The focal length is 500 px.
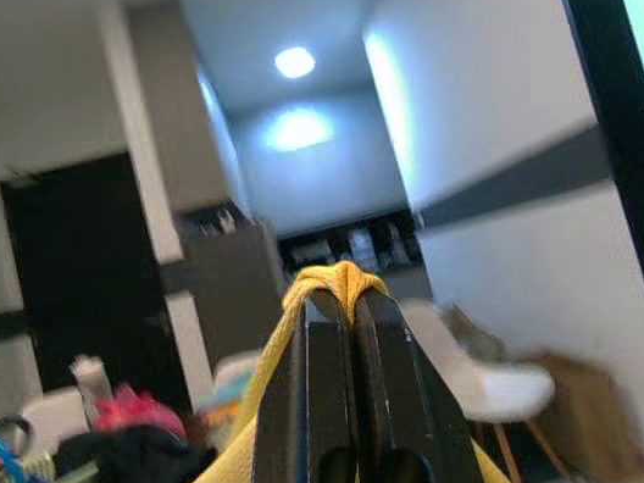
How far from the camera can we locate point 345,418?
0.229 feet

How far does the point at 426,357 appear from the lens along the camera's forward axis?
83 millimetres

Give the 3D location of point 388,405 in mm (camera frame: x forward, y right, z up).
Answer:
(71, 9, -23)

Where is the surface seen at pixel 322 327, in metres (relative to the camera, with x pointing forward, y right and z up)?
(0.084, 0.000, -0.015)

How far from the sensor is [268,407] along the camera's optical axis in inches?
2.86

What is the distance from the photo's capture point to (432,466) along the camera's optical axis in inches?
2.57

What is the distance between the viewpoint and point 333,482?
0.221ft

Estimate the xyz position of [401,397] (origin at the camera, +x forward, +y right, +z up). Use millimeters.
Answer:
(73, 12, -23)

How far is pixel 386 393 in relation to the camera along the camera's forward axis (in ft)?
0.239

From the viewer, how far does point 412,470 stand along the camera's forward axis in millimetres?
67

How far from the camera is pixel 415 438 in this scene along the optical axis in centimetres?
6.8

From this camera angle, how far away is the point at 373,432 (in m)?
0.071
